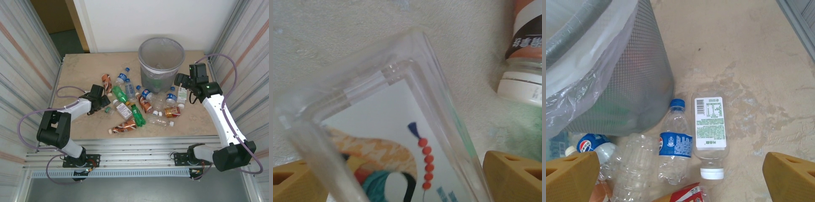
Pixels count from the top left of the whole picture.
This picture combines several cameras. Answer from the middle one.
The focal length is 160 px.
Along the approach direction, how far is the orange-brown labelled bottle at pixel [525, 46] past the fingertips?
3.8 centimetres
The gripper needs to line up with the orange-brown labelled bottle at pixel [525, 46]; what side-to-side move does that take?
7.5 centimetres to the right
